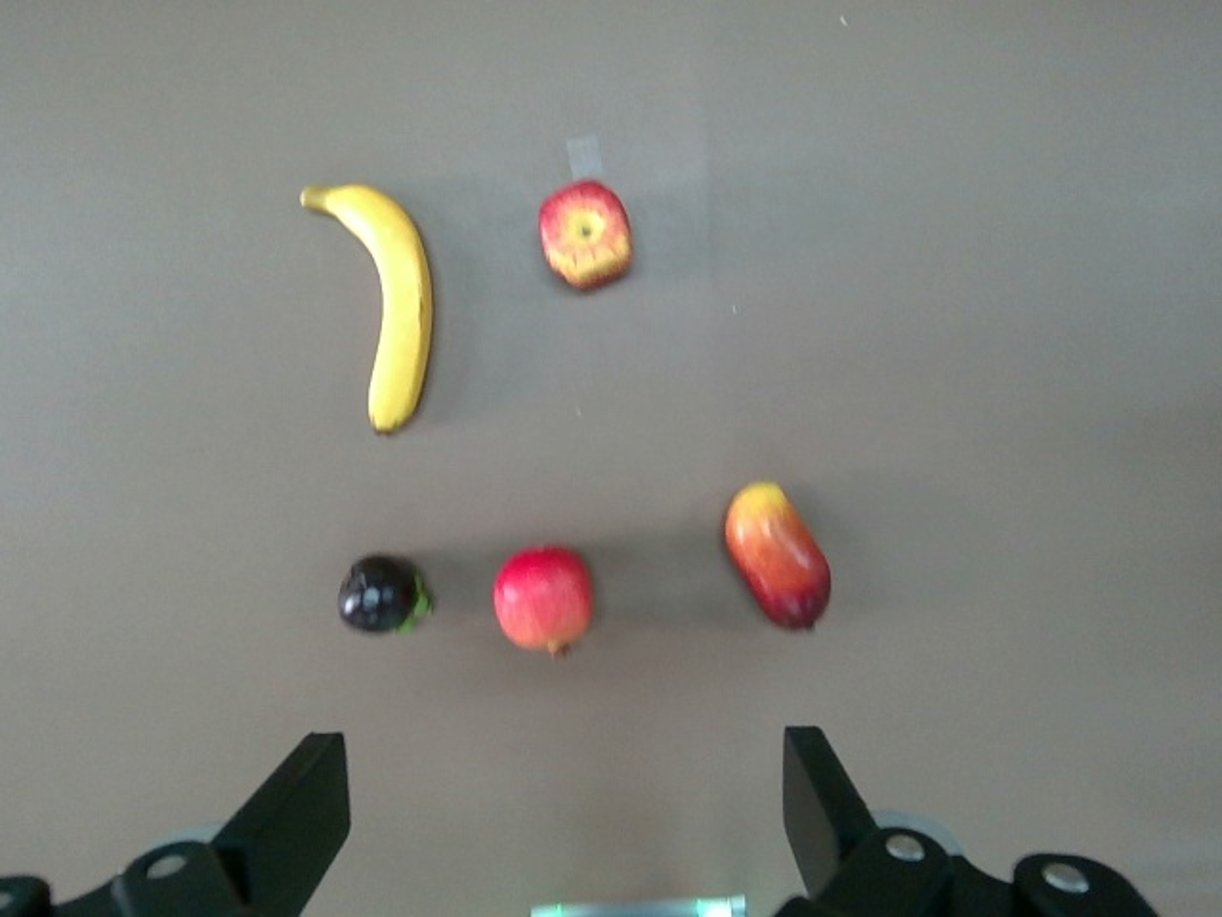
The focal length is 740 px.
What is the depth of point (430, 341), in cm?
56.9
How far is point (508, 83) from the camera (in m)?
0.545
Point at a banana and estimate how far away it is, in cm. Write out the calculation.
Pixel: (390, 298)
Edge pixels: (350, 183), (419, 402)
Span in the image = √((419 − 350)² + (402 − 183)²) = 230 px
True span ≈ 16.7 cm
Depth = focal length × true span ÷ span in the image = 740 × 16.7 ÷ 230 = 53.7 cm
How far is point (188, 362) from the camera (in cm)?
58.5
